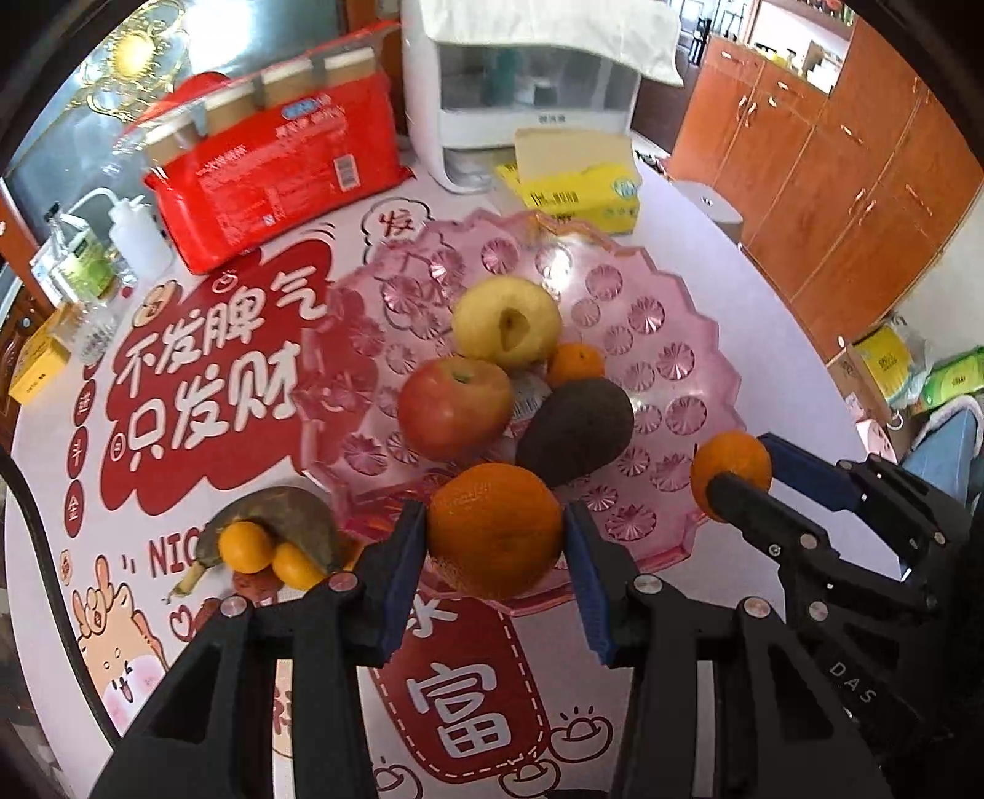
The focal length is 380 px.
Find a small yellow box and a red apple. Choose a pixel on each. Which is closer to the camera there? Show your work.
Small yellow box: at (599, 195), depth ≈ 31.4 cm
Red apple: at (456, 403), depth ≈ 20.2 cm
Compare the depths: 20.2 < 31.4
Answer: red apple
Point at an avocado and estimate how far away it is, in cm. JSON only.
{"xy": [579, 431], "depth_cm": 20.4}
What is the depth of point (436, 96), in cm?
26.2
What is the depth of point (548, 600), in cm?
15.3
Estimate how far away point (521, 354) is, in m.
0.24
